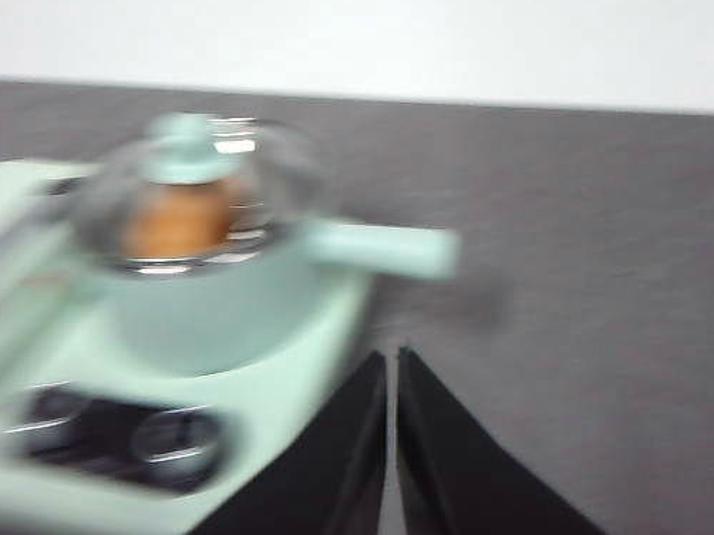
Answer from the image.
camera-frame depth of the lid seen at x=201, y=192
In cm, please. 40.1 cm.
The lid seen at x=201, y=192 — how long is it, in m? 0.156 m.
